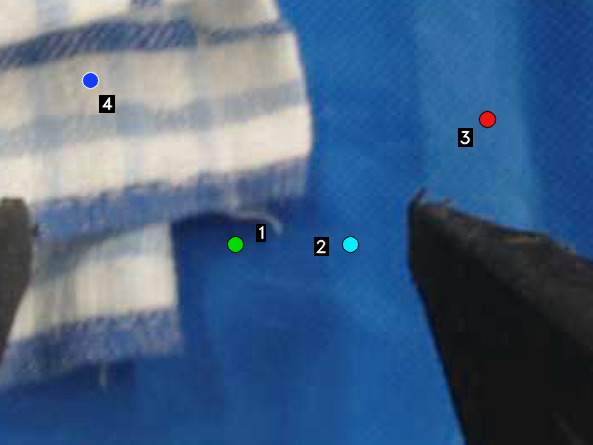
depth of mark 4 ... 167 millimetres
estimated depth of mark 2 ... 189 millimetres
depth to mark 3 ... 191 millimetres
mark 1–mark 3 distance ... 49 millimetres
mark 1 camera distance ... 187 millimetres
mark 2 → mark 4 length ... 54 millimetres
